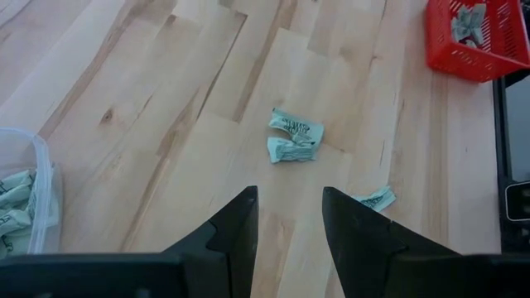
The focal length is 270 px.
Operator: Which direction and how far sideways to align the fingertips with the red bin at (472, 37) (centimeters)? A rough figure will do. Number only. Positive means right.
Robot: 29
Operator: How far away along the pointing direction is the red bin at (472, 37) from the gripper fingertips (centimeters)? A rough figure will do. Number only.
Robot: 33
